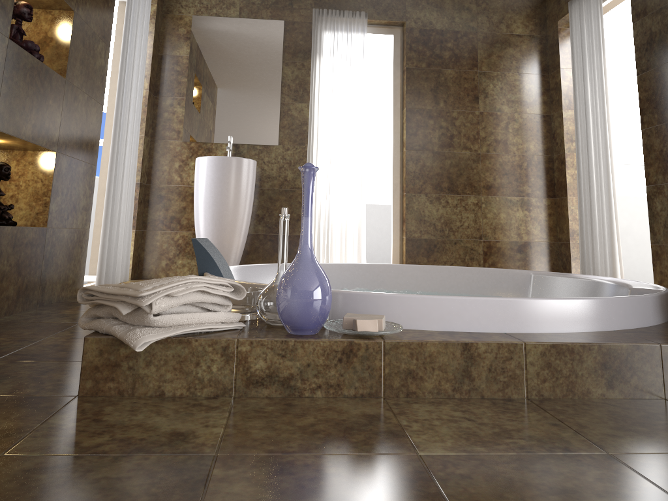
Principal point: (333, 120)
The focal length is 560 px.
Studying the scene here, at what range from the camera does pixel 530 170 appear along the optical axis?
15.5ft

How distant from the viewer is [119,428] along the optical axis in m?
1.03

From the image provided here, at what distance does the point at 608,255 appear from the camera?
3812 mm

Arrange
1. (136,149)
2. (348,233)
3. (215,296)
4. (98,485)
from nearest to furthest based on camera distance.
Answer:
(98,485)
(215,296)
(136,149)
(348,233)

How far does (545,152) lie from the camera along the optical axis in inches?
188

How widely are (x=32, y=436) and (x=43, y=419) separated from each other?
0.09 meters

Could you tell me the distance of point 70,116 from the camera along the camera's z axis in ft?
9.30

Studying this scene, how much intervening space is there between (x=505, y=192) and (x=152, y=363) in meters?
3.89

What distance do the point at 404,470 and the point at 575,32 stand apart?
4132 mm

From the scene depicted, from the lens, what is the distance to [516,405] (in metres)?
1.24

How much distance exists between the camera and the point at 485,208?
15.2ft

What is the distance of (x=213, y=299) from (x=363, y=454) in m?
0.54

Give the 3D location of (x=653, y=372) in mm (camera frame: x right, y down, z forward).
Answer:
(755, 594, 1333)

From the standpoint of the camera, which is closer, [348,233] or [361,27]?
[348,233]

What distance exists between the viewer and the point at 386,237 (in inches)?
278

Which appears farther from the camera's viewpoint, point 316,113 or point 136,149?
point 316,113

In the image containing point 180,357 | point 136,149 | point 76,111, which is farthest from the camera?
point 136,149

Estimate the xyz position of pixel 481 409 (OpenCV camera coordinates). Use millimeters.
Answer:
(315, 616, 1203)

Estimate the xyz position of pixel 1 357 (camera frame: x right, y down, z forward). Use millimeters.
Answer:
(-921, 657, 1562)

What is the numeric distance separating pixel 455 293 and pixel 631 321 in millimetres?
1468

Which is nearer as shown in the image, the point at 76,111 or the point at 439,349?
the point at 439,349

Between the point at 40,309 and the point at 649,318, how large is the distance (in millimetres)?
2392

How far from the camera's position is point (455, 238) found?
180 inches
